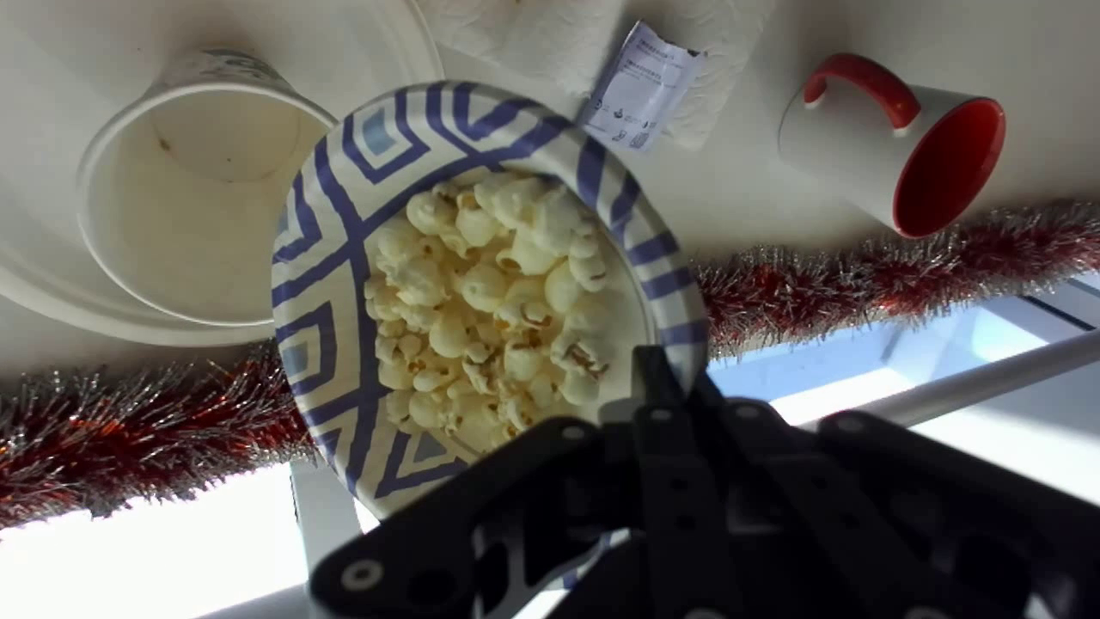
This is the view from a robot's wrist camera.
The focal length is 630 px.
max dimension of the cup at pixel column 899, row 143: 13 cm.
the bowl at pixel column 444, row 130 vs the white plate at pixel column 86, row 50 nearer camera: The bowl.
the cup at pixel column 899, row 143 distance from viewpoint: 37 cm.
